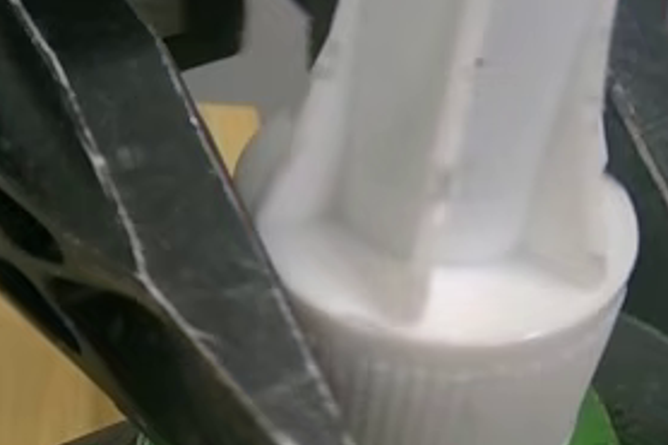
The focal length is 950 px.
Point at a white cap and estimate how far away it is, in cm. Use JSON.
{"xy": [448, 227], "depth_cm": 5.4}
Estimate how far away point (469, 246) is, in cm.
5.4
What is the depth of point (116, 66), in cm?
6.1
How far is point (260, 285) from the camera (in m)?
0.060
